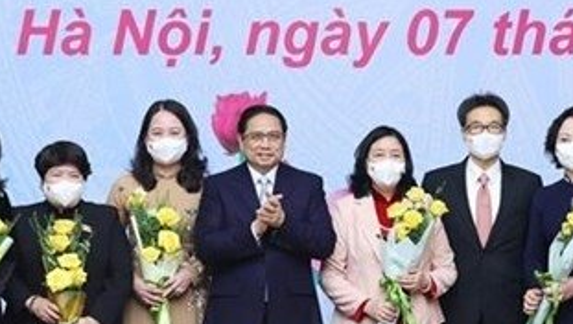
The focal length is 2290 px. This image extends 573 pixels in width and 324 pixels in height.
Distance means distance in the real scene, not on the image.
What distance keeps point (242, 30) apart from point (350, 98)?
0.44 metres

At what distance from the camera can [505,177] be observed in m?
7.19

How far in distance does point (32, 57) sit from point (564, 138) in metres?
1.87

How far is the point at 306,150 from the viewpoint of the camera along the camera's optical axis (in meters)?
7.84

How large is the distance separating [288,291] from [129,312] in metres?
0.49

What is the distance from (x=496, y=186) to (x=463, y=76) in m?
0.78

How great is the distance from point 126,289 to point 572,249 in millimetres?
1342

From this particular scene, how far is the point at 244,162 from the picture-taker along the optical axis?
7090 mm

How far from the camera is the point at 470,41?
788cm

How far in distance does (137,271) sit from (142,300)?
92mm

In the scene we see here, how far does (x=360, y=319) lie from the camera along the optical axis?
7.04 metres

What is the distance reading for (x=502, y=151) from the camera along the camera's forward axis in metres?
7.72

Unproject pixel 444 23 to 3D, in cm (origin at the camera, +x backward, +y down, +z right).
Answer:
(-788, -48, 54)

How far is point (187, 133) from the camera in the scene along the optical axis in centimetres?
712

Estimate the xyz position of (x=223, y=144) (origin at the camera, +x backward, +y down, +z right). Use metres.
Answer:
(-7.57, -0.06, -0.21)

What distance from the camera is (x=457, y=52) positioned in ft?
25.9

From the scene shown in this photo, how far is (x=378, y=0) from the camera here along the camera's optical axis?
7.87 metres

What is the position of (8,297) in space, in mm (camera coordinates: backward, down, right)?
(-6889, 407, -835)
